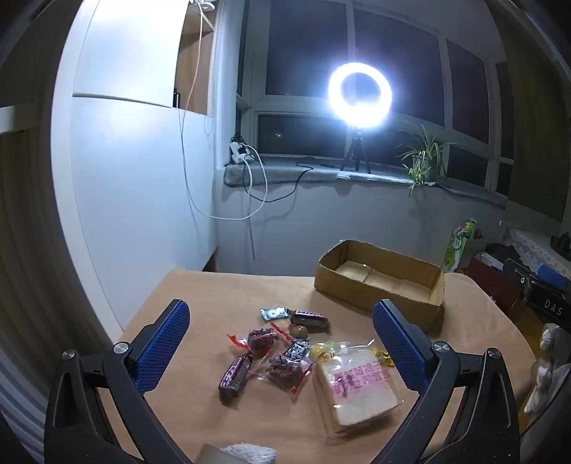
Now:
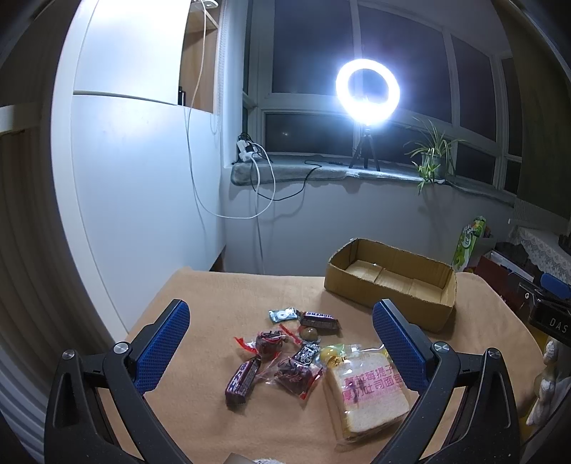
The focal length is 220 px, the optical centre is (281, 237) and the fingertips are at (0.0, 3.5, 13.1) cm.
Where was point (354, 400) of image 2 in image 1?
[343, 394]
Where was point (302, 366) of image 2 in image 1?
[292, 362]
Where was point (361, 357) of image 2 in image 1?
[349, 354]
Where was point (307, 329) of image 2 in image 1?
[297, 327]
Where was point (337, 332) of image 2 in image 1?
[326, 330]
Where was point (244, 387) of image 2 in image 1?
[237, 382]
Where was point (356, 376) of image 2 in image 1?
[345, 371]
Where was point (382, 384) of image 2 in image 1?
[370, 380]
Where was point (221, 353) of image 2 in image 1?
[214, 350]
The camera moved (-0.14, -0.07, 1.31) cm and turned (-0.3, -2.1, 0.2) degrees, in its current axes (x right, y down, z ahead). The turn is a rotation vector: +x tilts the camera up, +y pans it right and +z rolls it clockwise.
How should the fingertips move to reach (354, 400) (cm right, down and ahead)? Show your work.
In image 1: (343, 394)
Lens distortion: too large to triangulate
Depth ~ 18.4 cm
Right of the camera ~ 8.1 cm
Down from the camera ~ 18.1 cm
Offset = (right, down, depth) - fingertips = (8.1, 18.1, 18.4) - (0.0, 3.5, 13.1) = (8.1, 14.6, 5.3) cm
Between the fingers? no
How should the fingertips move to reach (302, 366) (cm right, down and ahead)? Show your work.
In image 1: (292, 362)
Lens distortion: too large to triangulate
Depth ~ 23.7 cm
Right of the camera ~ 2.5 cm
Down from the camera ~ 16.0 cm
Offset = (right, down, depth) - fingertips = (2.5, 16.0, 23.7) - (0.0, 3.5, 13.1) = (2.5, 12.5, 10.6) cm
Between the fingers? no
